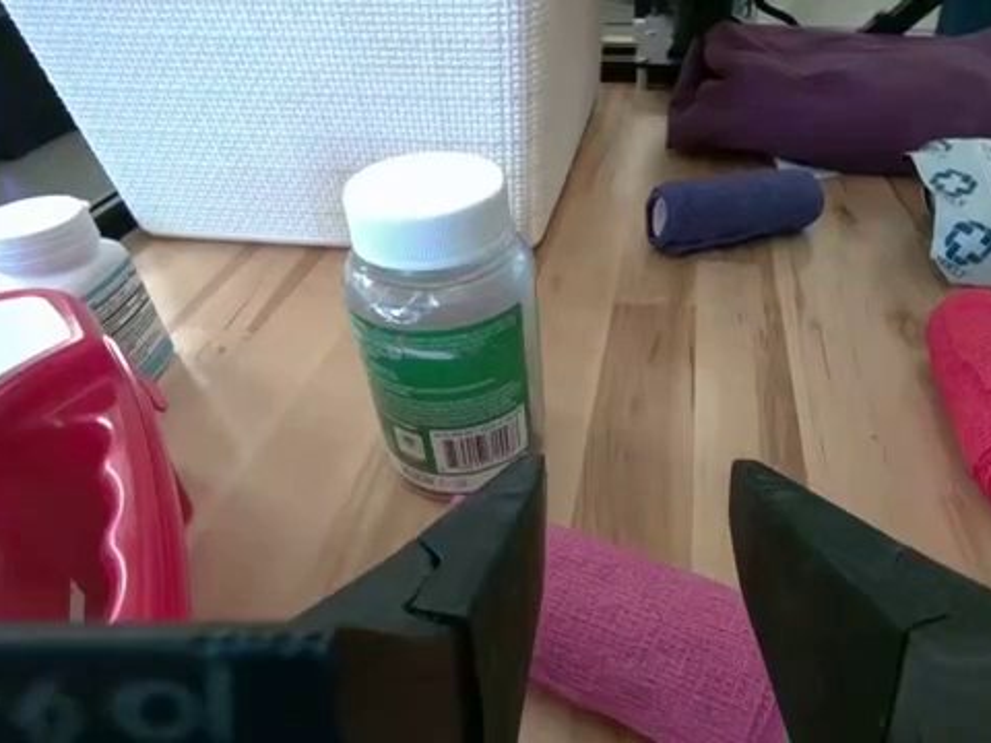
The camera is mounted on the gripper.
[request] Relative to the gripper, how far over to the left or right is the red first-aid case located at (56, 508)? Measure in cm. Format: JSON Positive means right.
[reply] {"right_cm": -15.7}
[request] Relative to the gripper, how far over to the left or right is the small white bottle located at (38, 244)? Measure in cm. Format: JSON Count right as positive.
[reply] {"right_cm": -22.8}
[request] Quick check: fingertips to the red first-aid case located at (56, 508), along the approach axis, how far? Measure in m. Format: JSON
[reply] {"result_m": 0.062}
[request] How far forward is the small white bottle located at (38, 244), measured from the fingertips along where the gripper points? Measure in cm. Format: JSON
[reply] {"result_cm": 16.6}
